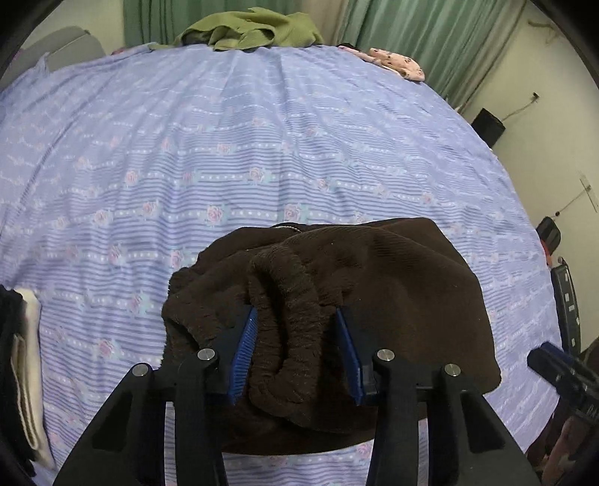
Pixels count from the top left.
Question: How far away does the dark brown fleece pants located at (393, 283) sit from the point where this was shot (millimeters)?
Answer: 149

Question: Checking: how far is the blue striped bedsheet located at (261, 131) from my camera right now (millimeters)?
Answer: 291

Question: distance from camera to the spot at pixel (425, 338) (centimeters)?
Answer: 14.5

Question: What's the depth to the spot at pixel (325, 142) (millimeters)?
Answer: 307

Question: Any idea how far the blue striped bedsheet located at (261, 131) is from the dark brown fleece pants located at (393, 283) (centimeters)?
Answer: 26.7

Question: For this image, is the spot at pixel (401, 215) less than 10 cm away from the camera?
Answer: no

